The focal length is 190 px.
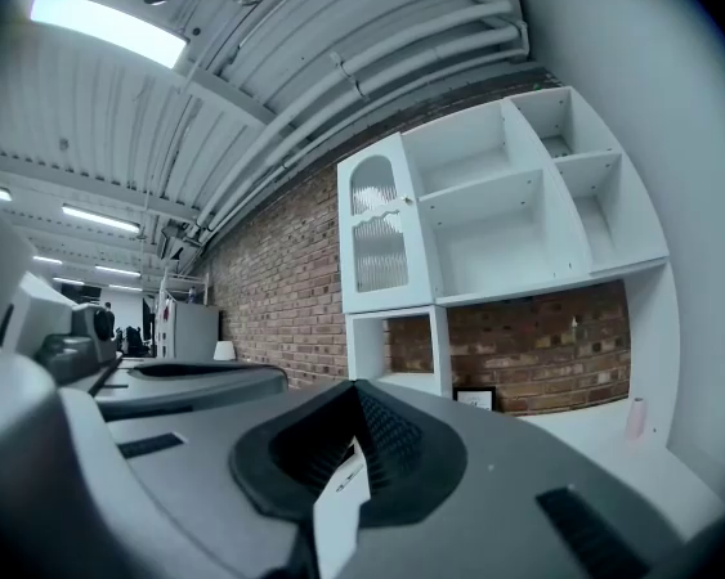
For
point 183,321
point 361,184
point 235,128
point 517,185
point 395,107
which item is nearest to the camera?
point 517,185

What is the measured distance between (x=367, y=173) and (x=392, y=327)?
0.669m

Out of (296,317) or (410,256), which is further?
(296,317)

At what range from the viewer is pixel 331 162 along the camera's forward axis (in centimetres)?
130.4

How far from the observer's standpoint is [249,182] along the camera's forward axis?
1506mm

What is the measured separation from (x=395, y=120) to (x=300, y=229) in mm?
1016

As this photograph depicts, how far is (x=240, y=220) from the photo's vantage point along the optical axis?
2.163m

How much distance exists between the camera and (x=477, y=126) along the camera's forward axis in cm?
54.8

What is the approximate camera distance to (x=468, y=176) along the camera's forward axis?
70.7cm

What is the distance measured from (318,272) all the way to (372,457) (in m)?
1.179

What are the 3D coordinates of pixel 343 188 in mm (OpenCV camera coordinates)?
(-76, -408, 731)

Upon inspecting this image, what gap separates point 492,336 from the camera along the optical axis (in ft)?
2.169

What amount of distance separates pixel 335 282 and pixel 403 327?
0.481 meters

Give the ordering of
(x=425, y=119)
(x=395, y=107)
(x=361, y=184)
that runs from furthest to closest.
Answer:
(x=395, y=107)
(x=425, y=119)
(x=361, y=184)

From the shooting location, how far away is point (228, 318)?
1971mm

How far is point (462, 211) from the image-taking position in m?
0.620

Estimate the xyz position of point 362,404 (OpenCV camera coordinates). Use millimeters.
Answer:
(0, 62, 96)

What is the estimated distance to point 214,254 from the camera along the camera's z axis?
2645 mm

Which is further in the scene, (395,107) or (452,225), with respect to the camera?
(395,107)

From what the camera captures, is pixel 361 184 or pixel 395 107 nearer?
pixel 361 184

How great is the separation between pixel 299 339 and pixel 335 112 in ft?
4.954

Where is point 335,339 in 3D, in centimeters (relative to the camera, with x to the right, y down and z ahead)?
(-15.2, 28.0, 107.5)

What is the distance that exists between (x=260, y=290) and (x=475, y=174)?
67.66 inches
